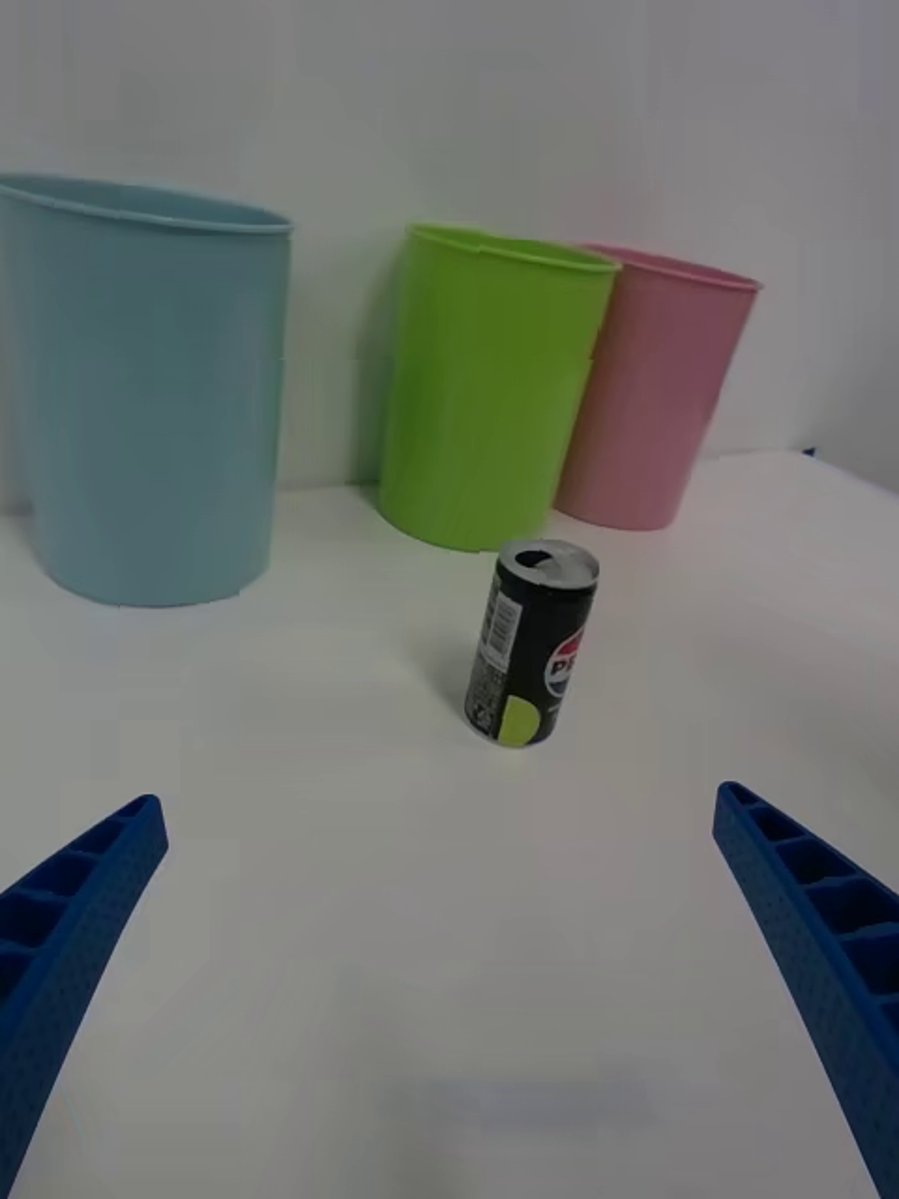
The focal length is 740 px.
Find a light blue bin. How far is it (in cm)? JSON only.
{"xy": [147, 386], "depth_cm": 38.7}
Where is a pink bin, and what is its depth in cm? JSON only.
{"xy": [656, 386], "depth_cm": 61.7}
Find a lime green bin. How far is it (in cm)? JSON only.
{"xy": [491, 386], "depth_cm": 52.9}
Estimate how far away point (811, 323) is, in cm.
89.0
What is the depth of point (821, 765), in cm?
42.5
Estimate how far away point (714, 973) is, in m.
0.293
